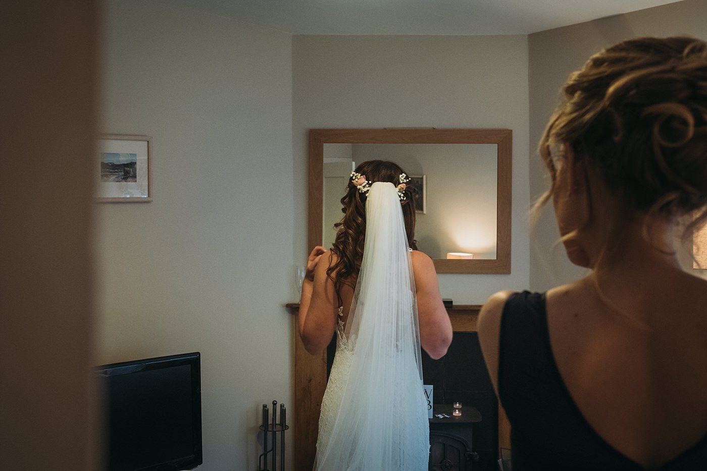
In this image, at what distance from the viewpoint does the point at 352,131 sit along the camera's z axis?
3.75 m

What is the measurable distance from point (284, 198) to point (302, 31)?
1.00m

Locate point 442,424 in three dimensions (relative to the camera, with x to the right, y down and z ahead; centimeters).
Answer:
(51, 109, 362)

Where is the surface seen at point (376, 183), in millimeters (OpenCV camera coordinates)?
(93, -209, 2523)

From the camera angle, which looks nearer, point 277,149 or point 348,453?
point 348,453

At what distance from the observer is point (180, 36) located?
3363 mm

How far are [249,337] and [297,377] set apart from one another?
0.37m

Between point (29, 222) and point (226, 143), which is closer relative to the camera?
point (29, 222)

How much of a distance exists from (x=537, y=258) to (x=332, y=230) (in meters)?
1.23

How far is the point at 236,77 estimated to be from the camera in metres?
3.57

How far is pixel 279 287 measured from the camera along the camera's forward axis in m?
3.68

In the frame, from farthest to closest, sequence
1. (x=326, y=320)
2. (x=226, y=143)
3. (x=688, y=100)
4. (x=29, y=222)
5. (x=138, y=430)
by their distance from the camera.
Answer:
(x=226, y=143) → (x=138, y=430) → (x=326, y=320) → (x=688, y=100) → (x=29, y=222)

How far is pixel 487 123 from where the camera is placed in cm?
377

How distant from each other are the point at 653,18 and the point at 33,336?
12.0ft

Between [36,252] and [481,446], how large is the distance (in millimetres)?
3852

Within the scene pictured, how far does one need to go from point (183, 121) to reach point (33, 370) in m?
3.30

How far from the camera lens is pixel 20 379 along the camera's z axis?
254 millimetres

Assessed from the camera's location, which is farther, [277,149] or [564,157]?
[277,149]

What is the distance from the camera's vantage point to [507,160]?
3748 mm

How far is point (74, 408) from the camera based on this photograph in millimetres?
265

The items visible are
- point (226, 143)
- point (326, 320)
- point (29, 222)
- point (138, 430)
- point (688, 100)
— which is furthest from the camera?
point (226, 143)

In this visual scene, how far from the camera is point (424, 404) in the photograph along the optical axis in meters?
2.54

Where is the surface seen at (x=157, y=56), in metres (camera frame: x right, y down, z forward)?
(-1.02, -0.93, 3.27)
